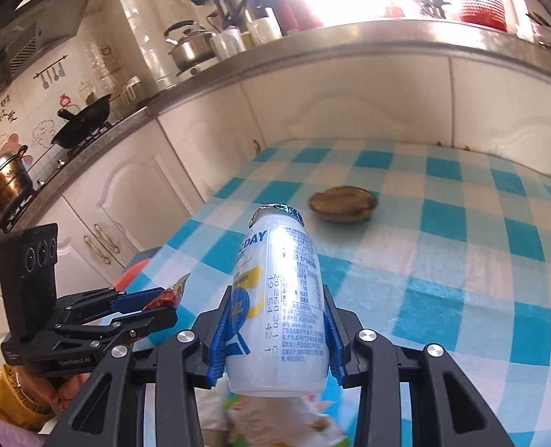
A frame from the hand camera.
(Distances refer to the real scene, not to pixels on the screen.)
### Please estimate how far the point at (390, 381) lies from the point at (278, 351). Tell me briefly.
roughly 0.038 m

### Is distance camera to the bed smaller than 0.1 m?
I can't spot any bed.

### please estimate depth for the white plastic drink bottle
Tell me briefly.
Roughly 0.082 m from the viewpoint.

